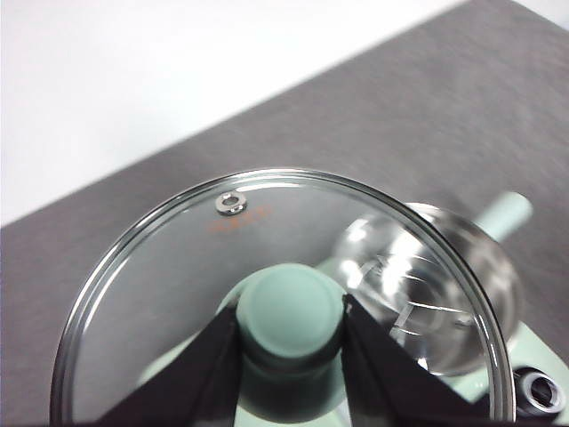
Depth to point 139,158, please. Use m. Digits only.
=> 0.612
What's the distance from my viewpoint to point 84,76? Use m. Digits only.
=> 0.477
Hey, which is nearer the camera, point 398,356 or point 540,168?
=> point 398,356
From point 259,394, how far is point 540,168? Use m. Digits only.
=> 0.616
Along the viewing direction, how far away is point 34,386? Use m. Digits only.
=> 0.438
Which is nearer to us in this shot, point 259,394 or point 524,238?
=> point 259,394
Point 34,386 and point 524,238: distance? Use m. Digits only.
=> 0.609
